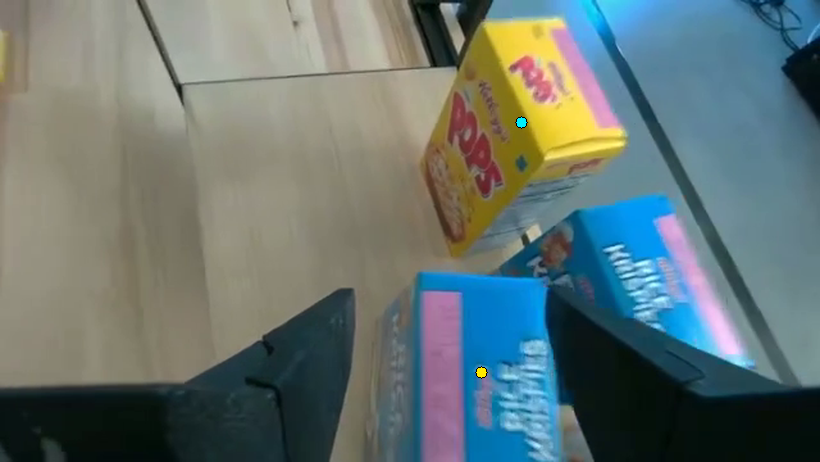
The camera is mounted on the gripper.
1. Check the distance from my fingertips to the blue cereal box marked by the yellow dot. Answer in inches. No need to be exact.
1
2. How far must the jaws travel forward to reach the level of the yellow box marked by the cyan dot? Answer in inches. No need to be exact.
3
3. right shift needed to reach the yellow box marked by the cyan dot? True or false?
true
